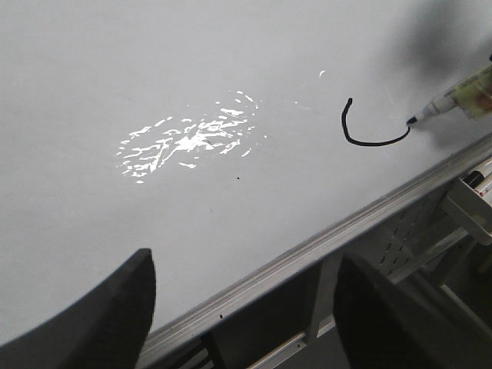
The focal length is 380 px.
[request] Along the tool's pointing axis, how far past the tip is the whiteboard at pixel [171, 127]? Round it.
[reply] 15 centimeters
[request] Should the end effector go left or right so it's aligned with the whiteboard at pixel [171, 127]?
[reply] left
